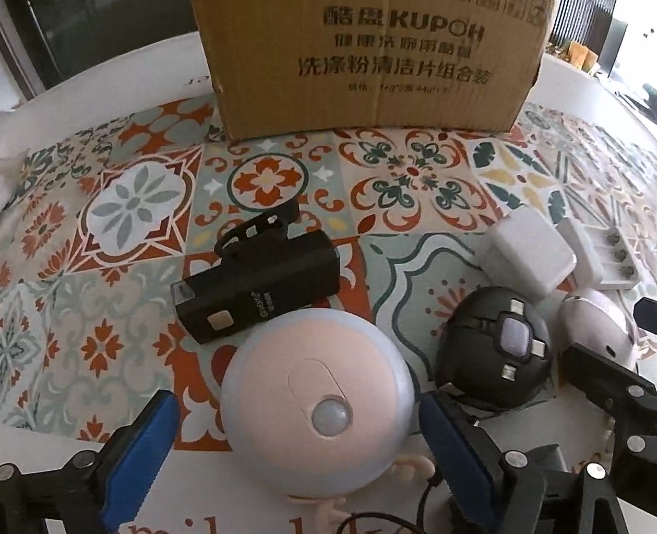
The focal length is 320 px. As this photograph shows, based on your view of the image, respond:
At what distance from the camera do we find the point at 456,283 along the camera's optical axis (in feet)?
0.51

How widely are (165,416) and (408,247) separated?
0.447ft

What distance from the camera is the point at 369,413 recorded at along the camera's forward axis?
0.09m

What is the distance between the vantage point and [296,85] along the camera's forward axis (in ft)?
0.58

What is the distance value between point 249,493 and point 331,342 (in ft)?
0.24

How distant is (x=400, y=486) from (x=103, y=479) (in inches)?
4.23

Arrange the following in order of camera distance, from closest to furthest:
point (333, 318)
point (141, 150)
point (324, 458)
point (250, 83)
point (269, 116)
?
point (324, 458) < point (333, 318) < point (250, 83) < point (269, 116) < point (141, 150)

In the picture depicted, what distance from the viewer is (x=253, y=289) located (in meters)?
0.12

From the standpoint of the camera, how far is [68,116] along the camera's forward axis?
0.28m

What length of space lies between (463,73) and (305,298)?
7.24 inches

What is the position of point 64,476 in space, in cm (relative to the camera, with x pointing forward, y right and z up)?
(4.6, -6.5, -5.0)

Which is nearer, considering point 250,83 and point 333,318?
point 333,318

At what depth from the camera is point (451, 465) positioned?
7.6 centimetres

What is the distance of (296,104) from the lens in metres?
0.19

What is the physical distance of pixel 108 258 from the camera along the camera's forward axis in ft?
0.52

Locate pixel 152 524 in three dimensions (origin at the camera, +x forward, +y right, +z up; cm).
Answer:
(8.8, -7.4, -10.9)

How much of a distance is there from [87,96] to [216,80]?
32.2 centimetres

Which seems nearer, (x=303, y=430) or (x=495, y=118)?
(x=303, y=430)

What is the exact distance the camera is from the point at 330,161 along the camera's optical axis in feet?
0.65

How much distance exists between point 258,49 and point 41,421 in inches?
9.41

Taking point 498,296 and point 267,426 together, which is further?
point 498,296

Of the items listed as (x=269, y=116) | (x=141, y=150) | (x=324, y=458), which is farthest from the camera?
(x=141, y=150)

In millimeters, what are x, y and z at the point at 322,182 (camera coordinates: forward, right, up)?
(187, -3, 50)
